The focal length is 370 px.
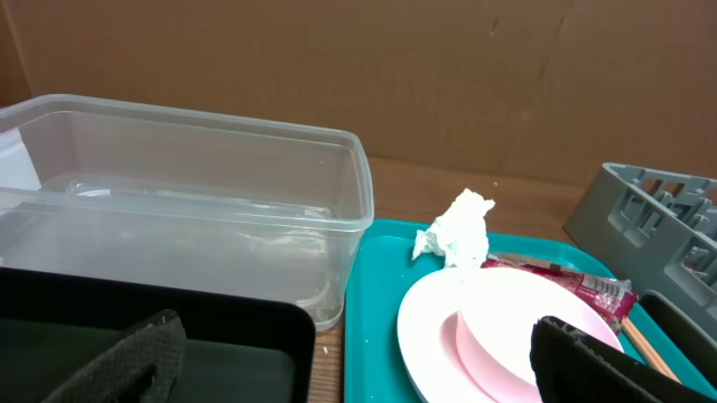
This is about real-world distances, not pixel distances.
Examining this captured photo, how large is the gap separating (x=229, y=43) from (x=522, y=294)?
0.511m

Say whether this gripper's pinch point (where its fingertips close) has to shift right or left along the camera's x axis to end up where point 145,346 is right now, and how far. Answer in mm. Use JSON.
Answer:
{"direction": "left", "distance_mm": 46}

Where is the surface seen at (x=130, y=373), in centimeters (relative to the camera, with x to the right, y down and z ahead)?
(-4.7, 3.5, 7.4)

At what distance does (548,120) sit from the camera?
23.87 inches

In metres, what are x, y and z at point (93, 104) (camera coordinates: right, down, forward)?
(-0.267, -0.098, 0.360)

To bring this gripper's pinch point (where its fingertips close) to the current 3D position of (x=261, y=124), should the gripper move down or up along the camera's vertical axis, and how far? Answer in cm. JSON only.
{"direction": "up", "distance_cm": 11.7}

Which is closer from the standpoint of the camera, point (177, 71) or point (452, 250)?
point (452, 250)

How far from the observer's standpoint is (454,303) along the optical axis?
1.108 ft

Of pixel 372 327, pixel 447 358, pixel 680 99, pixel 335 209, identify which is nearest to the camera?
pixel 447 358

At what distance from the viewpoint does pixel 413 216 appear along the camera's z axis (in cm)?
48.1

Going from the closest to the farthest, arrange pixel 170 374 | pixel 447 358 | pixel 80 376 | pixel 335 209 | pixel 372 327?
pixel 80 376 < pixel 170 374 < pixel 447 358 < pixel 372 327 < pixel 335 209

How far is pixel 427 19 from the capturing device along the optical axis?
52.2 centimetres

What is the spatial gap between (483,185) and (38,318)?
565 mm

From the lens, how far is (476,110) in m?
0.594

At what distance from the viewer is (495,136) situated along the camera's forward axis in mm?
618

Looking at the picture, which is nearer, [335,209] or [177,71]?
[335,209]

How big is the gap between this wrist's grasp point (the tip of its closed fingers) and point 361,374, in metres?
0.195

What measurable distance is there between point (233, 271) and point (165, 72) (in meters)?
0.439

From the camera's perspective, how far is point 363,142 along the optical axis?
0.619 m

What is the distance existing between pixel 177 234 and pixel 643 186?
0.571 m

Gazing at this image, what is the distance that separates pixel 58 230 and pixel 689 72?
2.702ft

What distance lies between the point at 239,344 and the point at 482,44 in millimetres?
515

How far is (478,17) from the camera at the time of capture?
0.522 meters

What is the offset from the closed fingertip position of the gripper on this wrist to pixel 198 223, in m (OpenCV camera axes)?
(-0.105, -0.020, 0.143)

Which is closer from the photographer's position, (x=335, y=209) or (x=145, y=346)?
(x=145, y=346)

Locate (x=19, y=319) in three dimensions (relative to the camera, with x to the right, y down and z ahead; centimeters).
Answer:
(-23.6, 8.1, 25.0)

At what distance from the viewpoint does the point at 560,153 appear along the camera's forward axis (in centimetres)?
63.9
